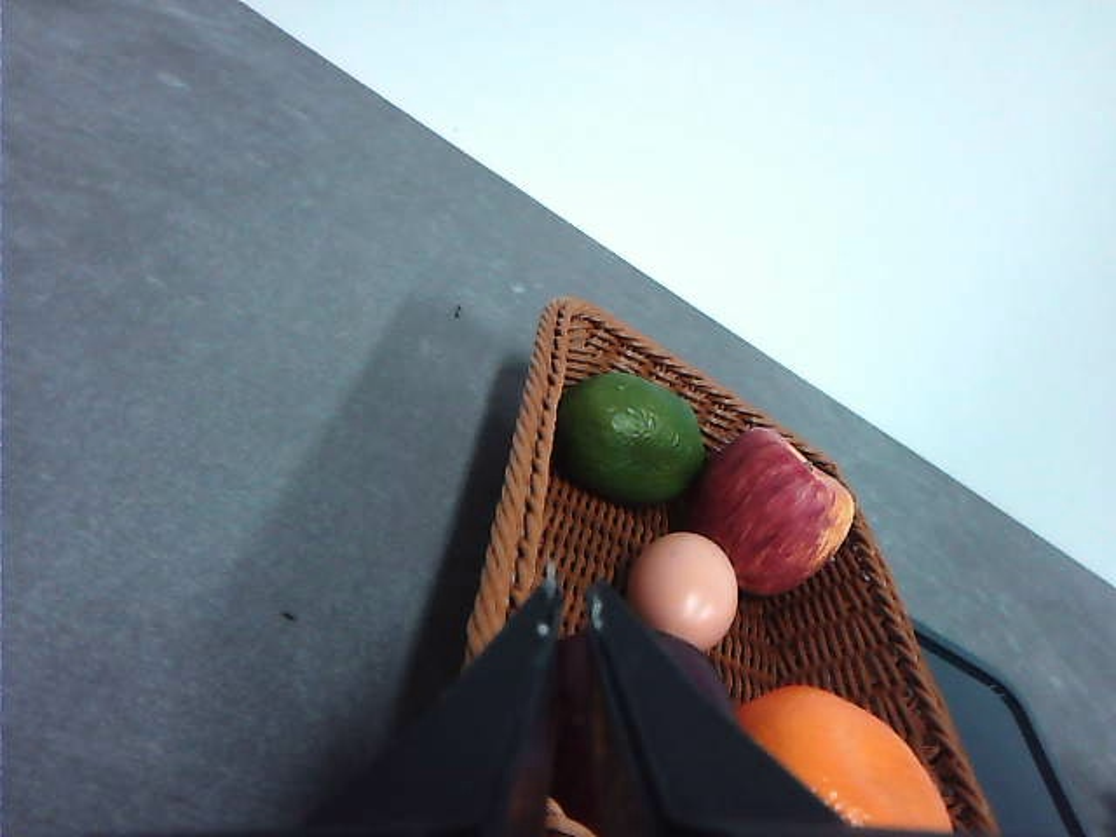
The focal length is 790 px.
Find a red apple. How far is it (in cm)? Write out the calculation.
Pixel: (773, 510)
Edges: (712, 458), (821, 568)
Span in pixels = √((821 - 712)² + (568 - 458)²) = 155 px
Physical span ≈ 7.0 cm
Depth = focal length · physical span / span in pixels = 790 · 7.0 / 155 = 35.7 cm
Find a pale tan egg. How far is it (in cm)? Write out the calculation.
Pixel: (680, 590)
Edges: (635, 561), (737, 610)
Span in pixels = √((737 - 635)² + (610 - 561)²) = 113 px
Physical span ≈ 4.3 cm
Depth = focal length · physical span / span in pixels = 790 · 4.3 / 113 = 30.1 cm
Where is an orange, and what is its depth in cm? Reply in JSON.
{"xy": [839, 757], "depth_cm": 23.6}
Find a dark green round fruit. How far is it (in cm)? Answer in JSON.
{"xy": [630, 436], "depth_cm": 34.8}
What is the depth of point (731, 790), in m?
0.07
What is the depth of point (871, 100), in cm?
67.4
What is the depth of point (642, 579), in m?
0.30
